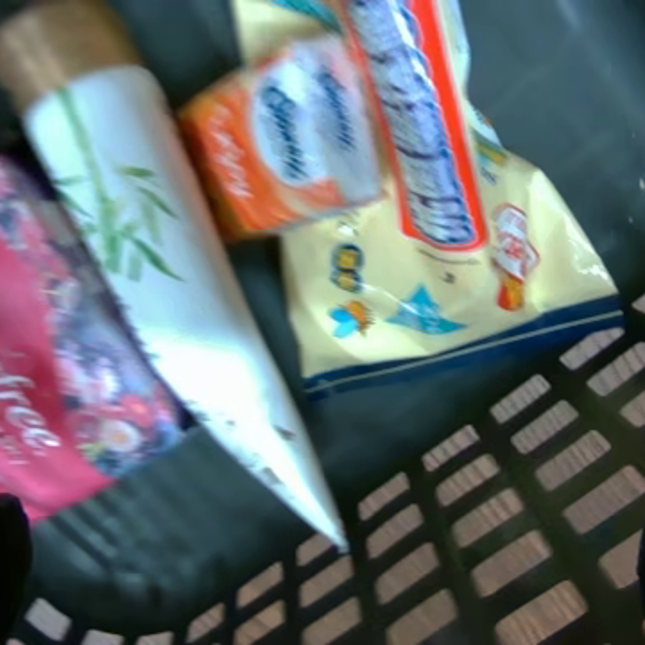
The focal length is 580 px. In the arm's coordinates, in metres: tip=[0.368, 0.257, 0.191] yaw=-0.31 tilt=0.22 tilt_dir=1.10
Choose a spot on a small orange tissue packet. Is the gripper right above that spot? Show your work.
Small orange tissue packet: pixel (275, 126)
Going straight down, the gripper lands at: (311, 322)
Error right in the image ≈ -0.013 m
Error up in the image ≈ 0.073 m
Image right, in the arm's axes = (cos(yaw), sin(yaw)) = (cos(-0.31), sin(-0.31)) = (0.952, -0.305)
Image up, in the arm's axes = (-sin(yaw), cos(yaw)) = (0.305, 0.952)
Move = error right * image right + error up * image up = -0.013 * (0.952, -0.305) + 0.073 * (0.305, 0.952) = (0.010, 0.073) m
Goal = tip + move = (0.368, 0.257) + (0.010, 0.073) = (0.378, 0.330) m
Length of the move = sqrt(0.010^2 + 0.073^2) = 0.074 m
Lined up (within 0.02 m)? 0.074 >= 0.02, so no
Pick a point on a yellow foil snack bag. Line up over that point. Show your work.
Yellow foil snack bag: pixel (454, 275)
Going straight down, the gripper lands at: (311, 322)
Error right in the image ≈ 0.054 m
Error up in the image ≈ 0.021 m
Image right, in the arm's axes = (cos(yaw), sin(yaw)) = (cos(-0.31), sin(-0.31)) = (0.952, -0.305)
Image up, in the arm's axes = (-sin(yaw), cos(yaw)) = (0.305, 0.952)
Move = error right * image right + error up * image up = 0.054 * (0.952, -0.305) + 0.021 * (0.305, 0.952) = (0.058, 0.004) m
Goal = tip + move = (0.368, 0.257) + (0.058, 0.004) = (0.426, 0.261) m
Length of the move = sqrt(0.058^2 + 0.004^2) = 0.058 m
Already lined up (within 0.02 m)? 0.058 >= 0.02, so no
